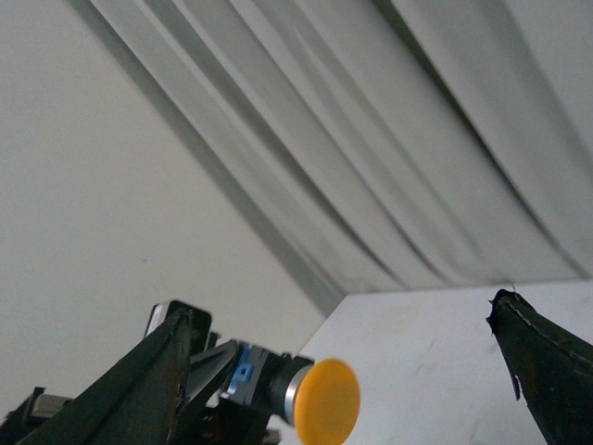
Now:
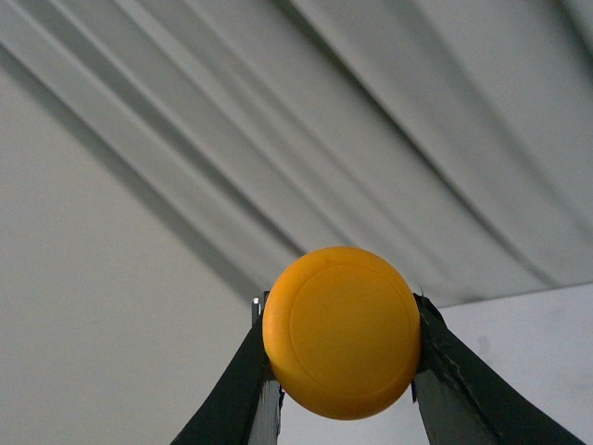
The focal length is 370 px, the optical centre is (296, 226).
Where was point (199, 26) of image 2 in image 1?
out of view
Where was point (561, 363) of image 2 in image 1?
hidden
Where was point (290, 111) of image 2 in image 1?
[345, 80]
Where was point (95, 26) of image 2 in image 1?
out of view
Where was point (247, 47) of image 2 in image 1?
[314, 13]
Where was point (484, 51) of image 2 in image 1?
[548, 40]
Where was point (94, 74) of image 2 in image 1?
[154, 24]
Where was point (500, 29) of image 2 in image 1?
[569, 19]
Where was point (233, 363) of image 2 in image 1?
on the gripper
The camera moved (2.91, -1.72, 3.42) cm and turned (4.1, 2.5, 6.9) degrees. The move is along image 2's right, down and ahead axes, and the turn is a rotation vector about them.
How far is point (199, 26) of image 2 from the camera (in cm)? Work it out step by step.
Match in image 1: out of view, so can't triangulate
Depth ≈ 44.7 cm
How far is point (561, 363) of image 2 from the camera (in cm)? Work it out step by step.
Match in image 1: hidden, so can't triangulate
Depth ≈ 42.7 cm
